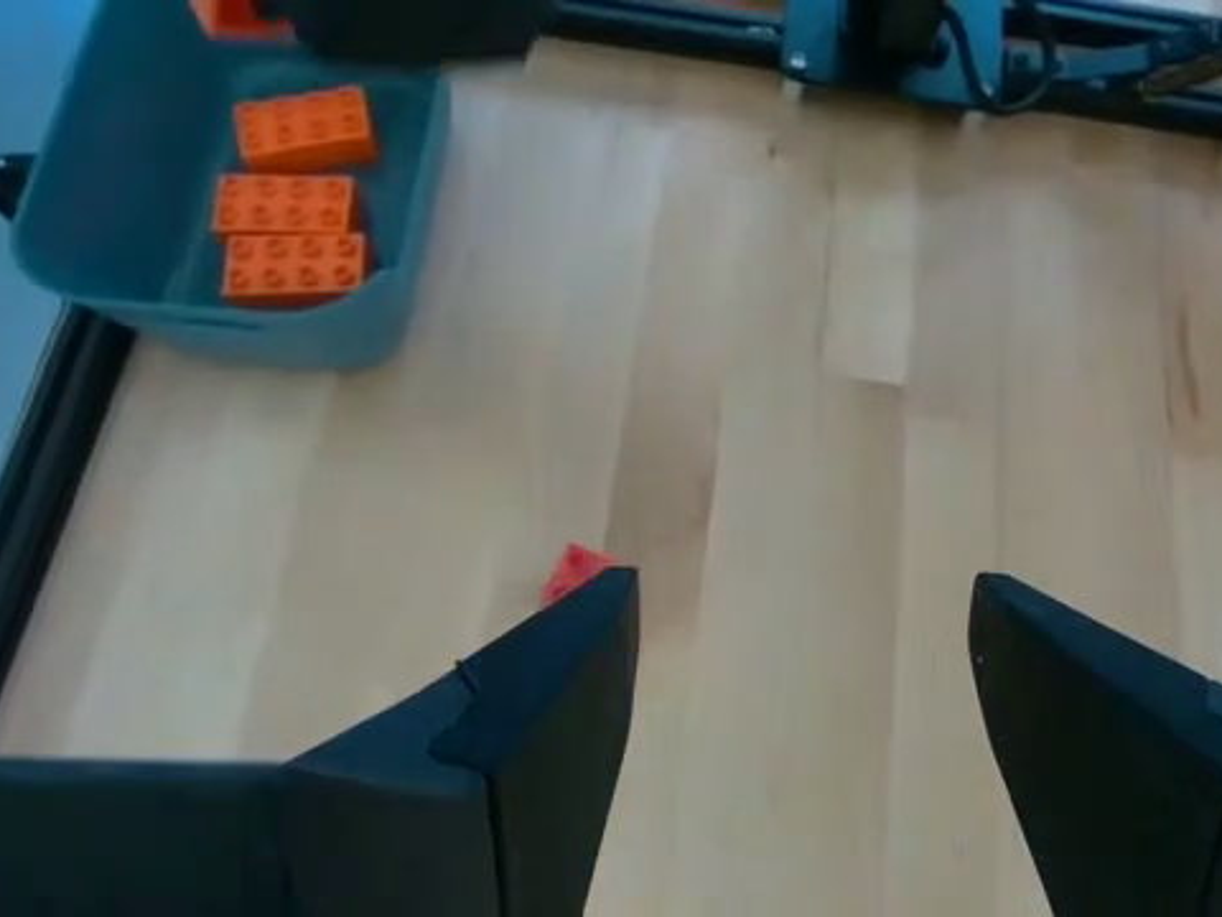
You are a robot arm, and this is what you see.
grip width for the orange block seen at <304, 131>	38 mm.
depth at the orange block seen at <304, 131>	423 mm.
